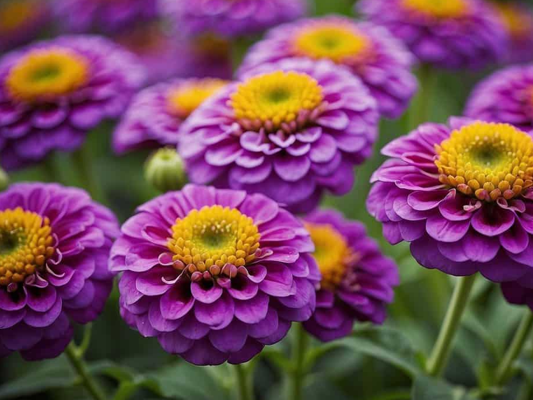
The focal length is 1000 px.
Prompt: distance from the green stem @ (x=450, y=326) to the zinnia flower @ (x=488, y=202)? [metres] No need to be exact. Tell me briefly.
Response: approx 0.05 m

